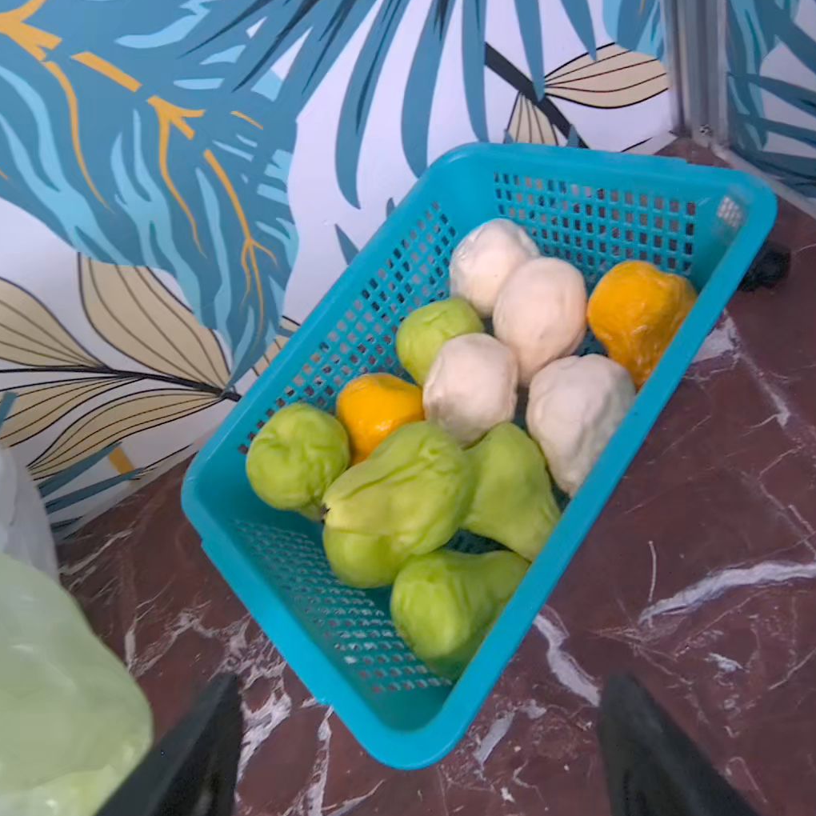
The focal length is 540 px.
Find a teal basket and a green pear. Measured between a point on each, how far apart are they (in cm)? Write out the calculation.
Teal basket: at (602, 207), depth ≈ 39.1 cm
Green pear: at (512, 514), depth ≈ 33.6 cm
Difference in the image plane ≈ 20.9 cm
Depth difference = 39.1 - 33.6 = 5.5 cm
Straight-line distance = sqrt(difference in the image plane^2 + depth difference^2) = sqrt(20.9^2 + 5.5^2) = 21.6 cm
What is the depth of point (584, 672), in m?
0.318
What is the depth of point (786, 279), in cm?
38.7
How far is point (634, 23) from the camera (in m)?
0.471
